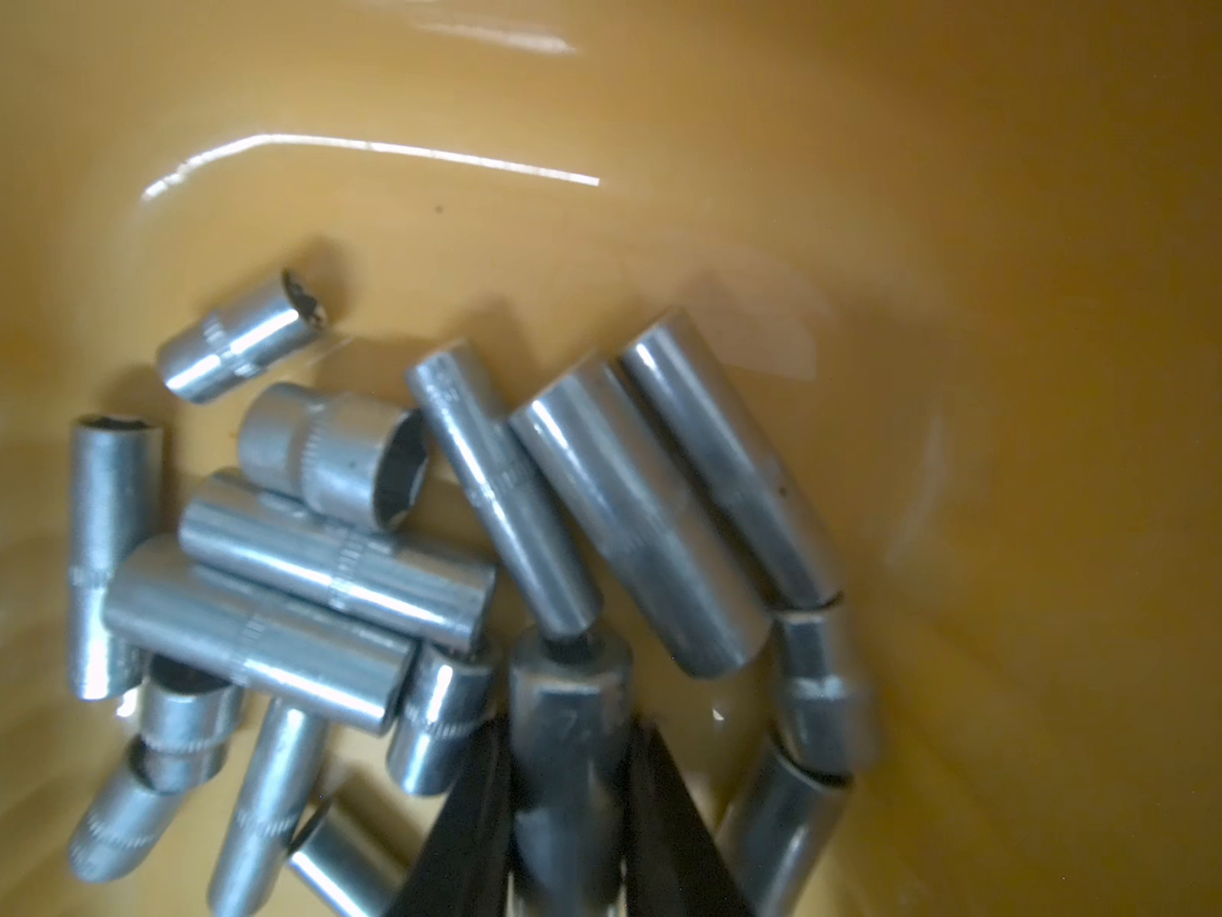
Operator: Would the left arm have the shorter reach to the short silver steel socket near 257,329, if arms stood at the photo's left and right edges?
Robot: Yes.
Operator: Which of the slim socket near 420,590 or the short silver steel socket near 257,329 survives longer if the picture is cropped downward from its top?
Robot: The slim socket.
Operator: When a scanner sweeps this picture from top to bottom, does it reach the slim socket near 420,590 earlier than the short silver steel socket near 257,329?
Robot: No.
